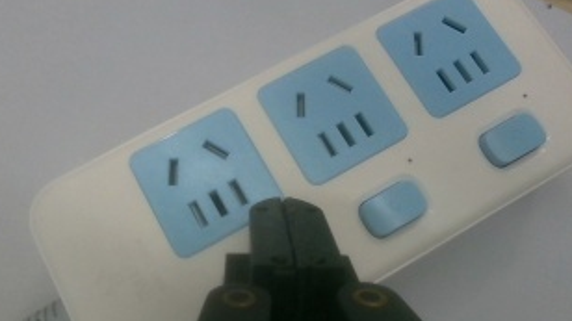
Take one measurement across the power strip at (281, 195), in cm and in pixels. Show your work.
Actual size ≈ 16.2 cm
Edge pixels: (66, 305), (559, 54)
Size in the image = sqrt((559 - 66)^2 + (305 - 54)^2) = 553 px
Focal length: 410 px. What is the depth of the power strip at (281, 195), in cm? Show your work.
Distance = focal length * actual size / size in the image = 410 * 16.2 / 553 = 12.0 cm
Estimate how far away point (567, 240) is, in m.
0.141
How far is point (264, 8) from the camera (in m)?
0.160
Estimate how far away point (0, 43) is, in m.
0.156
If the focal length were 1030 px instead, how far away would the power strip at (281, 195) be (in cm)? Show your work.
Distance = focal length * actual size / size in the image = 1030 * 16.2 / 553 = 30.2 cm
